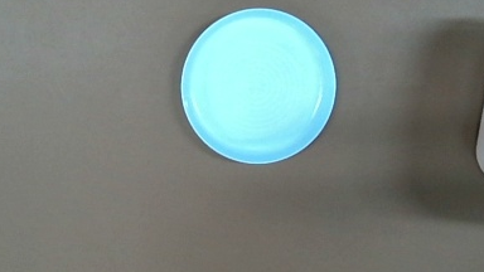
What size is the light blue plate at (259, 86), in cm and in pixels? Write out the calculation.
Actual span ~ 18.8 cm
Edge pixels: (203, 141), (314, 30)
Span in the image = sqrt((314 - 203)**2 + (141 - 30)**2) = 157 px
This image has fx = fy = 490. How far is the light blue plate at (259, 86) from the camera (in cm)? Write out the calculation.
Distance from the camera = focal length * actual span / span in the image = 490 * 18.8 / 157 = 58.7 cm
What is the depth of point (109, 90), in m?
0.599
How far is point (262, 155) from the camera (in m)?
0.601
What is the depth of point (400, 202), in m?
0.627
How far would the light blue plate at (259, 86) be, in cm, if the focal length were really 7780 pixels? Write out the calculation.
Distance from the camera = focal length * actual span / span in the image = 7780 * 18.8 / 157 = 931.6 cm
